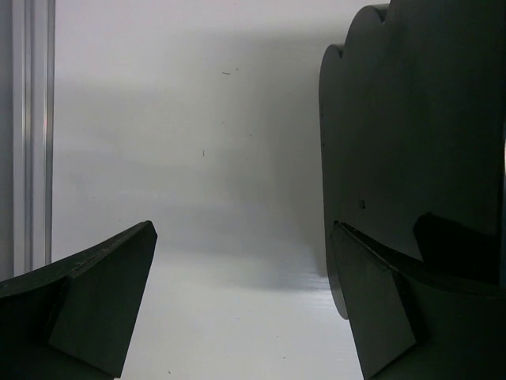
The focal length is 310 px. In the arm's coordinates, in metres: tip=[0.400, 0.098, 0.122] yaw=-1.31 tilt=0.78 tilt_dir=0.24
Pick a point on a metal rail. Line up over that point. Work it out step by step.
Metal rail: pixel (32, 134)
Where the gripper would land: (245, 200)
Gap right in the picture ≈ -0.174 m
Gap up in the picture ≈ 0.056 m
Picture right, in the arm's axes = (cos(yaw), sin(yaw)) = (cos(-1.31), sin(-1.31)) = (0.258, -0.966)
Picture up, in the arm's axes = (-sin(yaw), cos(yaw)) = (0.966, 0.258)
Move = gap right * picture right + gap up * picture up = -0.174 * (0.258, -0.966) + 0.056 * (0.966, 0.258) = (0.009, 0.183) m
Target = tip + move = (0.400, 0.098) + (0.009, 0.183) = (0.409, 0.281) m
Distance to move = sqrt(0.009^2 + 0.183^2) = 0.183 m
Already lined up (within 0.02 m)? 0.183 >= 0.02, so no
